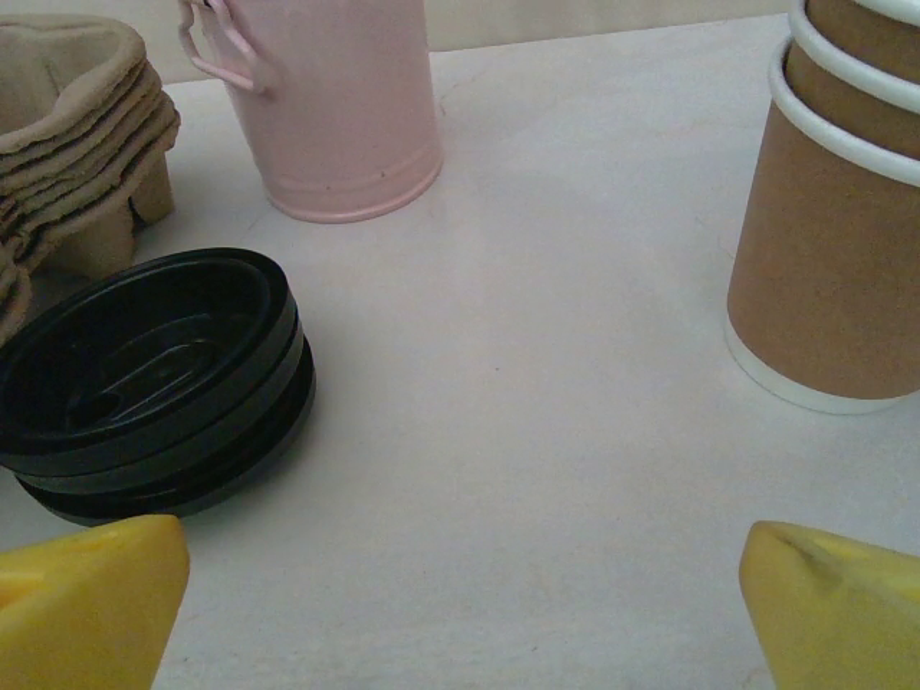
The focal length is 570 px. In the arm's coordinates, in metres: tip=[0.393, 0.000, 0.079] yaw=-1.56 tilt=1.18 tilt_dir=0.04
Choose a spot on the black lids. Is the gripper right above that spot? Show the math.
Black lids: at (151, 381)
Spot straight below the gripper: (482, 644)
Error right in the picture ≈ -0.102 m
Error up in the picture ≈ 0.070 m
Picture right, in the arm's axes = (cos(yaw), sin(yaw)) = (cos(-1.56), sin(-1.56)) = (0.011, -1.000)
Picture up, in the arm's axes = (-sin(yaw), cos(yaw)) = (1.000, 0.011)
Move = error right · picture right + error up · picture up = -0.102 · (0.011, -1.000) + 0.070 · (1.000, 0.011) = (0.069, 0.103) m
New position = tip + move = (0.393, 0.000) + (0.069, 0.103) = (0.462, 0.103) m
Length of the move = √(0.069² + 0.103²) = 0.124 m
Lined up (within 0.02 m)? 0.124 ≥ 0.02, so no
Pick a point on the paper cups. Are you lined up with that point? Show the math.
Paper cups: at (841, 230)
Spot straight below the gripper: (482, 644)
Error right in the picture ≈ 0.089 m
Error up in the picture ≈ 0.071 m
Picture right, in the arm's axes = (cos(yaw), sin(yaw)) = (cos(-1.56), sin(-1.56)) = (0.011, -1.000)
Picture up, in the arm's axes = (-sin(yaw), cos(yaw)) = (1.000, 0.011)
Move = error right · picture right + error up · picture up = 0.089 · (0.011, -1.000) + 0.071 · (1.000, 0.011) = (0.072, -0.088) m
New position = tip + move = (0.393, 0.000) + (0.072, -0.088) = (0.465, -0.088) m
Length of the move = √(0.072² + (-0.088)²) = 0.114 m
Lined up (within 0.02 m)? 0.114 ≥ 0.02, so no
